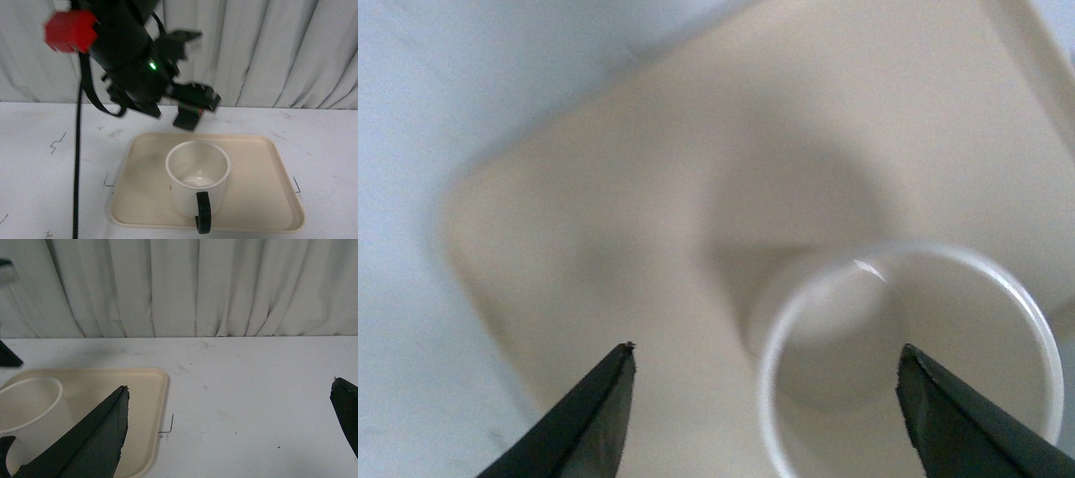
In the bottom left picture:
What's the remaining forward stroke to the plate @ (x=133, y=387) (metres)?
0.273 m
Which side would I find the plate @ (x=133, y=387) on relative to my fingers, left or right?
left
